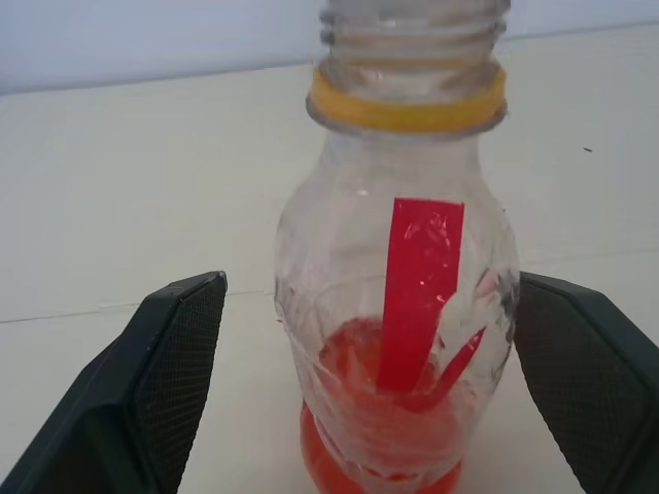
**Question:** Find the depth of the point at (158, 426). Report lengths in mm.
**Answer:** 64 millimeters.

**Question:** Estimate the camera's range to the point at (181, 340). Report lengths in mm.
**Answer:** 73 millimeters.

**Question:** Camera distance of the point at (177, 445)? Report lengths in mm.
**Answer:** 70 millimeters.

